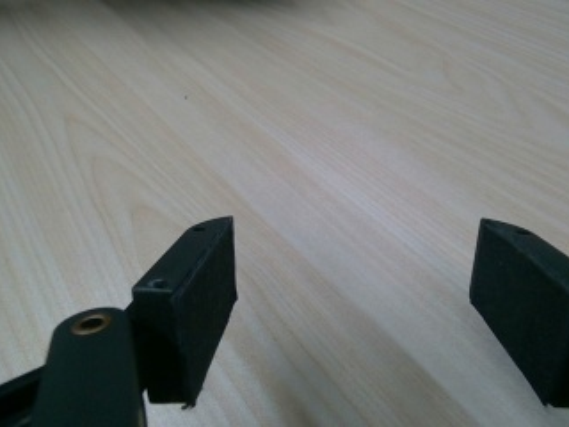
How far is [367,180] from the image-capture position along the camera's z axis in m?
0.165

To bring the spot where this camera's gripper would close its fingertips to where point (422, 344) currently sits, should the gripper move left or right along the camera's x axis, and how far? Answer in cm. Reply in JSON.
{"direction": "right", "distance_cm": 2.6}

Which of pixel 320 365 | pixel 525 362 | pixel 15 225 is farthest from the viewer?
pixel 15 225

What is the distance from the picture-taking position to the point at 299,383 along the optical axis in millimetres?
118

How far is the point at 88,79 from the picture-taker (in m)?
0.237

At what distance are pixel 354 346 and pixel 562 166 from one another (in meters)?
0.122

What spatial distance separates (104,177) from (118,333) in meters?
0.137

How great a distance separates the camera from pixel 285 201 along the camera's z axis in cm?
16.3

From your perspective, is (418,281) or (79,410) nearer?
(79,410)

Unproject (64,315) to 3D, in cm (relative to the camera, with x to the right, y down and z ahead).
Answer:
(-7.7, 3.6, 14.2)

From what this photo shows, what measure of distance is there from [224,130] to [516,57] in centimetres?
16.9

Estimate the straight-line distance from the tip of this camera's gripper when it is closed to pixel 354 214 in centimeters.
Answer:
4.5

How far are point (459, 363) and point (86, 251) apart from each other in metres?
0.142

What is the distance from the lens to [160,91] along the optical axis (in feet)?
0.728

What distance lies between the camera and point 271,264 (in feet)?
0.475

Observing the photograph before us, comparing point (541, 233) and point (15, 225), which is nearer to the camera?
point (541, 233)

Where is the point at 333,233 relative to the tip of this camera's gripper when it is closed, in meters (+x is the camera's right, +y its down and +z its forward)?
(0.001, 0.001, 0.039)

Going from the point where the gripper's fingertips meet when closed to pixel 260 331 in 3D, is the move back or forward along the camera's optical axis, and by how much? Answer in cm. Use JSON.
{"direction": "forward", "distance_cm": 1.8}

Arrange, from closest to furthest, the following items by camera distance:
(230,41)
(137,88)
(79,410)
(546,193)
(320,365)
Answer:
(79,410) → (320,365) → (546,193) → (137,88) → (230,41)

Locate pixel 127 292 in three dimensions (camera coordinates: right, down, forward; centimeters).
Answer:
(-5.6, 2.9, 14.5)

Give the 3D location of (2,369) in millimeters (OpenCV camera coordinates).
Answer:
(-91, 50, 132)

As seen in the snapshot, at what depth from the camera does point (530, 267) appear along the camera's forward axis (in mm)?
72

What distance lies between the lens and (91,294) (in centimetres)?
14.6

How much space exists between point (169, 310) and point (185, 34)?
0.788ft

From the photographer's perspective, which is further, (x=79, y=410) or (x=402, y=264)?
(x=402, y=264)

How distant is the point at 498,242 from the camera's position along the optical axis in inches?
3.27

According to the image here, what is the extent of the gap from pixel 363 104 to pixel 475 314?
0.118 m
